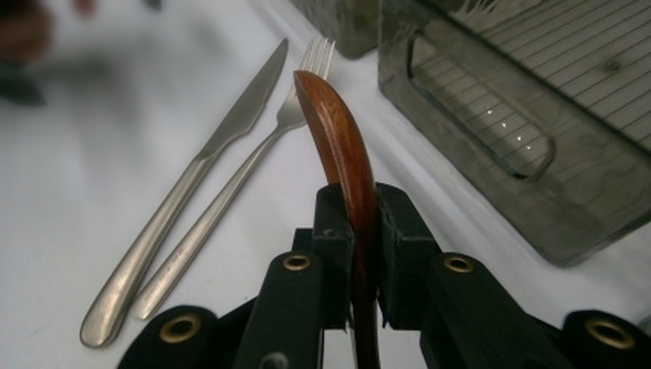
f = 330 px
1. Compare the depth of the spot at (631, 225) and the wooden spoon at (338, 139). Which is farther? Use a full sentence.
Comparing how far the spot at (631, 225) and the wooden spoon at (338, 139) are from the camera, the farther is the spot at (631, 225).
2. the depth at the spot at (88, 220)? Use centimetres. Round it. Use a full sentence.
In camera coordinates, the spot at (88, 220) has a depth of 20 centimetres.
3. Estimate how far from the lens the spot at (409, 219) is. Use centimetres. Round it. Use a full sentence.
Relative to the camera, the spot at (409, 219) sits at a depth of 8 centimetres.
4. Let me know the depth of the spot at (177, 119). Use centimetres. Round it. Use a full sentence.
From the viewpoint of this photo, the spot at (177, 119) is 23 centimetres away.
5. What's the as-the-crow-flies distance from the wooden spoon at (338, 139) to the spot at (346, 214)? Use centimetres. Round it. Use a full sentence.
The wooden spoon at (338, 139) and the spot at (346, 214) sit about 2 centimetres from each other.
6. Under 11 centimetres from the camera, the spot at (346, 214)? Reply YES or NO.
YES
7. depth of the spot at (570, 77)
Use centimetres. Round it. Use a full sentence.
In this image, the depth of the spot at (570, 77) is roughly 21 centimetres.
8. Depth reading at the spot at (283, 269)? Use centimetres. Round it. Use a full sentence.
From the viewpoint of this photo, the spot at (283, 269) is 7 centimetres away.
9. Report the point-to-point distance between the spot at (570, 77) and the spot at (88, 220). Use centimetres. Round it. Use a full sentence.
The distance of the spot at (570, 77) from the spot at (88, 220) is about 31 centimetres.
